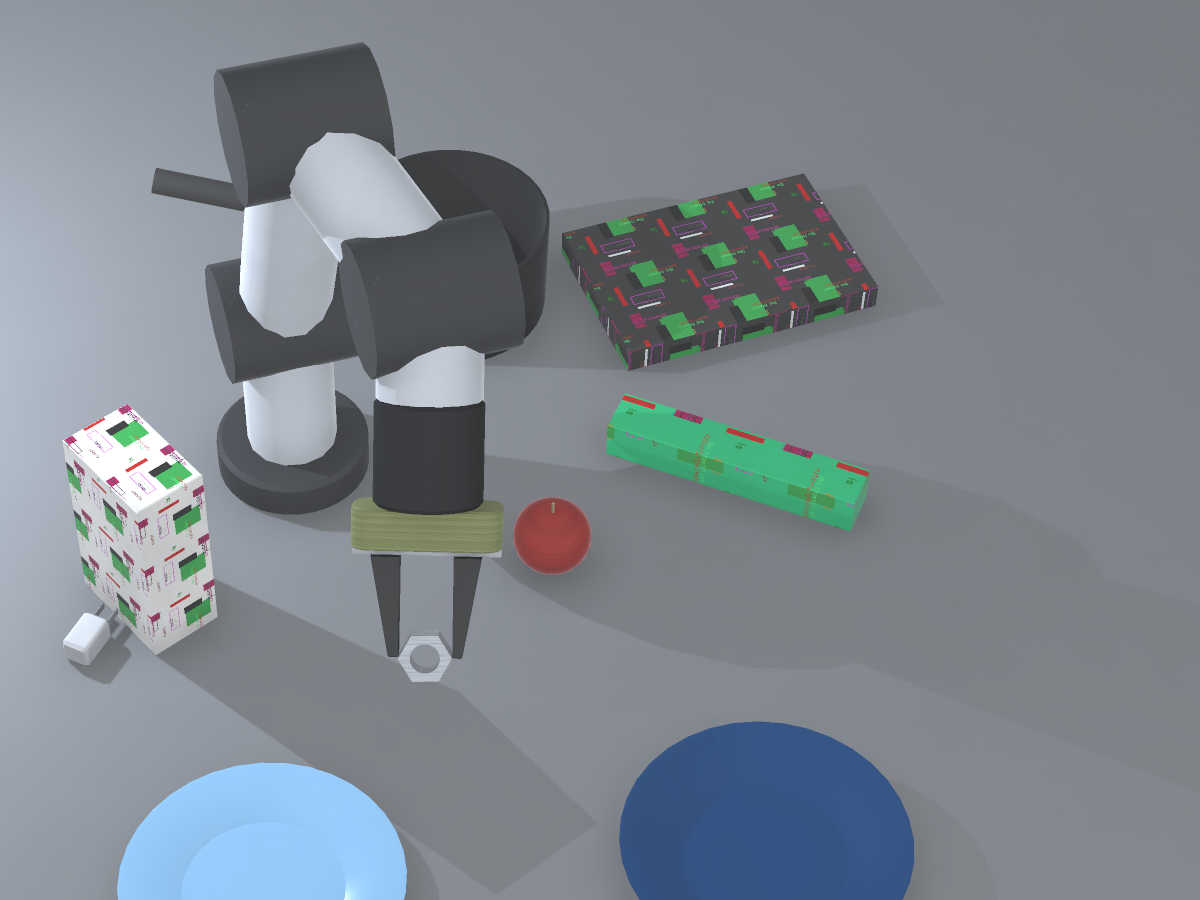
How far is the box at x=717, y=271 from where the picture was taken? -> 2.44 m
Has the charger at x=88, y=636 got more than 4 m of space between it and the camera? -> no
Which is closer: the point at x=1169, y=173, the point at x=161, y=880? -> the point at x=161, y=880
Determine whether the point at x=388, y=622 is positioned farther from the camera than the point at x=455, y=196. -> no
